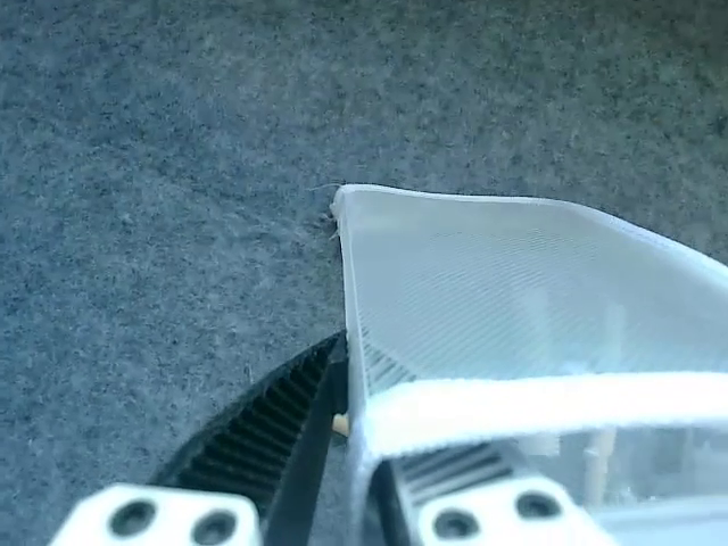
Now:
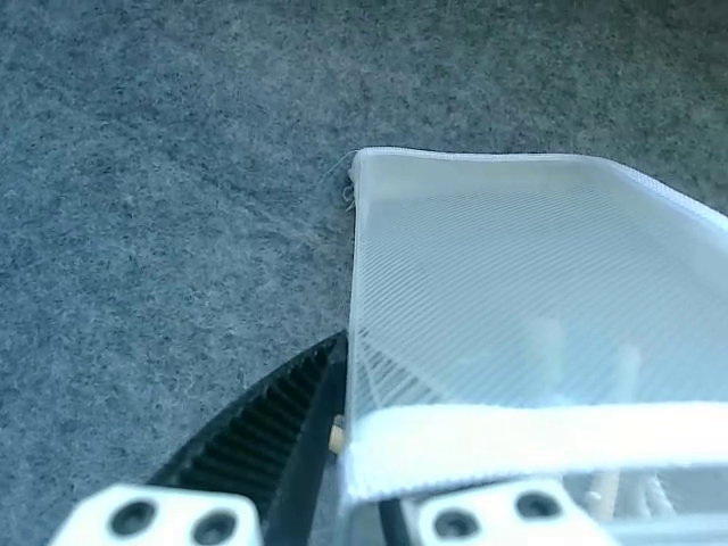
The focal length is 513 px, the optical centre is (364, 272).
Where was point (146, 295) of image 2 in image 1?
[151, 304]
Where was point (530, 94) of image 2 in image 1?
[498, 73]
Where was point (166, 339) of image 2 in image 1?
[174, 343]
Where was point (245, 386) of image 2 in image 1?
[251, 380]
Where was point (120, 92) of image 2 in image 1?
[107, 117]
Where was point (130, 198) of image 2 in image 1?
[127, 216]
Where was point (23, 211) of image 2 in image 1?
[30, 238]
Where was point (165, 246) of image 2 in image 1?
[164, 257]
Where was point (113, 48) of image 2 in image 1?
[96, 76]
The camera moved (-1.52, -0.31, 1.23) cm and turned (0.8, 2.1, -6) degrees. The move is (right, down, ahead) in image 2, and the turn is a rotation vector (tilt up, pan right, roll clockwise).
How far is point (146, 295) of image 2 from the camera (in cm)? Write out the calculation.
In image 1: (151, 304)
Lens distortion: small
With the camera's turn undone = (151, 304) rotated by (-0.8, -2.1, 6) degrees = (126, 288)
Disparity in x = 126 − 146 = -20 px
Pixels from centre = 126 − 364 = -238 px
Depth = (focal length × move right − pixels from centre × move ahead) / disparity = (513 × (-1.52) − (-238) × 1.23) / (-20) = (-779.76 − (-292.74)) / (-20) = -487.02 / (-20) = 24.4 cm
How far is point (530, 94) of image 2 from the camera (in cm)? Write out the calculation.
In image 1: (498, 73)
Lens distortion: small
With the camera's turn undone = (498, 73) rotated by (-0.8, -2.1, 6) degrees = (497, 97)
Disparity in x = 497 − 530 = -33 px
Pixels from centre = 497 − 364 = 133 px
Depth = (focal length × move right − pixels from centre × move ahead) / disparity = (513 × (-1.52) − 133 × 1.23) / (-33) = (-779.76 − 163.59) / (-33) = -943.35 / (-33) = 28.6 cm
